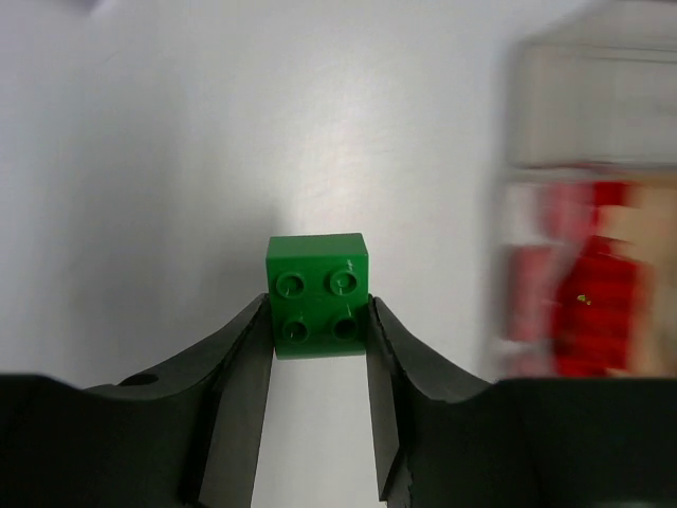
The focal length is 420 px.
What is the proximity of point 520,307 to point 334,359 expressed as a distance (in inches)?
4.68

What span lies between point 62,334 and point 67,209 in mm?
66

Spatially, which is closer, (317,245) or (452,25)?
(317,245)

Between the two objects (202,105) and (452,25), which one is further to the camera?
(452,25)

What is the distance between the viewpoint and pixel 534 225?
10.38 inches

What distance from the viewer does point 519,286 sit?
0.838 ft

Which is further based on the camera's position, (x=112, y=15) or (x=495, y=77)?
(x=495, y=77)

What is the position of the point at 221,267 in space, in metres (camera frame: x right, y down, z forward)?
(-0.064, 0.004, 0.228)

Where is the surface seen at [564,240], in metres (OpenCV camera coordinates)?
(0.139, -0.012, 0.254)

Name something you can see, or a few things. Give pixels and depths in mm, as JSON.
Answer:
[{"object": "green four-stud lego", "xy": [318, 294], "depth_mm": 135}, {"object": "containers", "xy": [593, 127], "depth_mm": 265}]

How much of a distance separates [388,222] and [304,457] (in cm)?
15.5

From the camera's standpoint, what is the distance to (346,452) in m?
0.264

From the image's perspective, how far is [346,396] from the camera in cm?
25.8

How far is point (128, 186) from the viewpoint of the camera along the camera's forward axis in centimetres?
21.1

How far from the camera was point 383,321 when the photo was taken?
0.388 feet

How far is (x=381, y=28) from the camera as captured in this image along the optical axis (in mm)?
226

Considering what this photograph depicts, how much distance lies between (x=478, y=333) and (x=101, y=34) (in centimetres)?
27.0

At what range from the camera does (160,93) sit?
20.7cm
